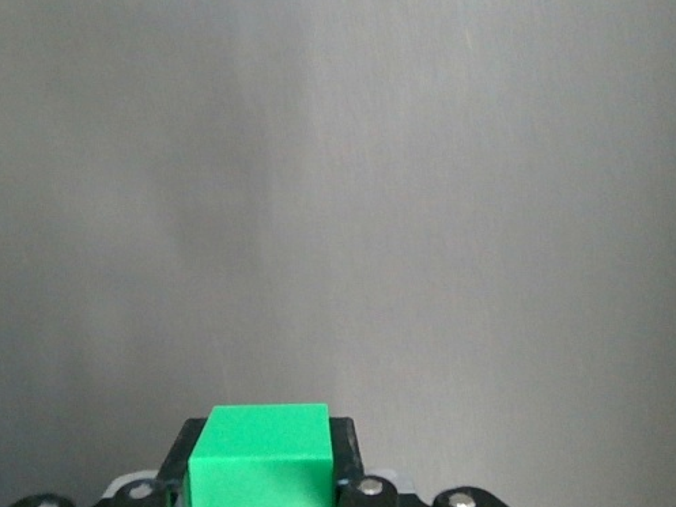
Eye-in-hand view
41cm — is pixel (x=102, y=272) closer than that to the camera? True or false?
True
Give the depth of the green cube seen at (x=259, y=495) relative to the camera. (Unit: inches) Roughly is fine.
5in
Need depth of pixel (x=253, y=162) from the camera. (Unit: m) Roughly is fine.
0.25m
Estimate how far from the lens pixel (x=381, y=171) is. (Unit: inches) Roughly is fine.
10in
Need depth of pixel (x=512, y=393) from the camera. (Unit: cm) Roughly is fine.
28cm
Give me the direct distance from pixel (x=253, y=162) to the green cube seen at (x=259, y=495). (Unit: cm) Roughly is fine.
16cm
